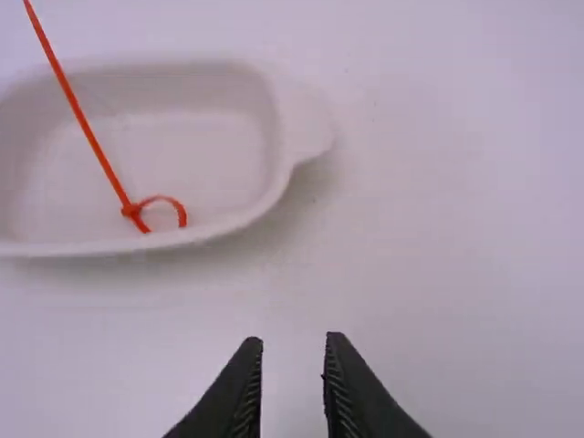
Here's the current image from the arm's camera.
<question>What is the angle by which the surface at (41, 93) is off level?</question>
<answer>79 degrees</answer>
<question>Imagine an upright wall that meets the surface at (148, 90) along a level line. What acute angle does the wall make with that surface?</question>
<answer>11 degrees</answer>
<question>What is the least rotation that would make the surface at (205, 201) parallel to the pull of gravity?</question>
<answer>89 degrees</answer>
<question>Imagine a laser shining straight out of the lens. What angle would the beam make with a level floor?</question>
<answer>60 degrees</answer>
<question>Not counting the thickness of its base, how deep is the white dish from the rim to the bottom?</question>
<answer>40 mm</answer>
